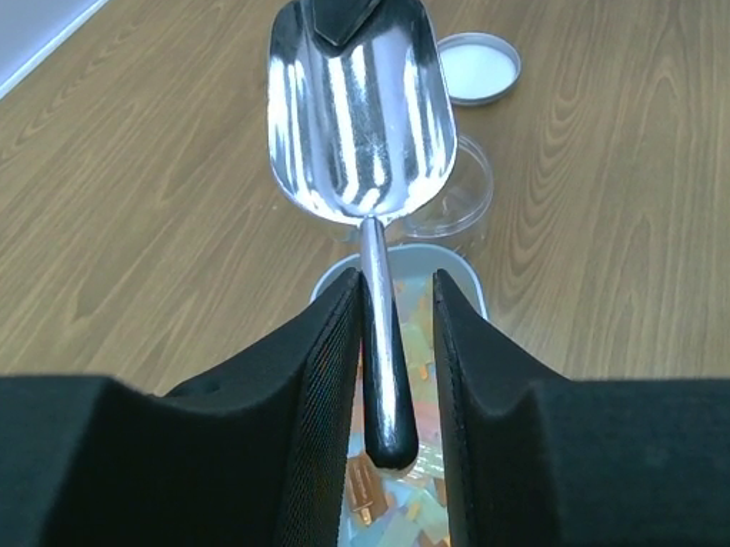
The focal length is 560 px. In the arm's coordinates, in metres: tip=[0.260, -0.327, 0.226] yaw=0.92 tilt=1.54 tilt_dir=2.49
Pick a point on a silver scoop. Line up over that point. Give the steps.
Silver scoop: pixel (362, 124)
Where the gripper would land: (394, 281)
Gap right in the image ≈ -0.013 m
Gap up in the image ≈ 0.067 m
Image right, in the arm's axes = (cos(yaw), sin(yaw)) = (cos(0.92), sin(0.92)) = (0.606, 0.796)
Image up, in the arm's axes = (-sin(yaw), cos(yaw)) = (-0.796, 0.606)
Move = gap right × image right + gap up × image up = -0.013 × (0.606, 0.796) + 0.067 × (-0.796, 0.606) = (-0.061, 0.030) m
New position = tip + move = (0.260, -0.327) + (-0.061, 0.030) = (0.199, -0.297) m
Distance to move = √((-0.061)² + 0.030²) = 0.068 m
Already lined up (within 0.02 m)? 0.068 ≥ 0.02, so no
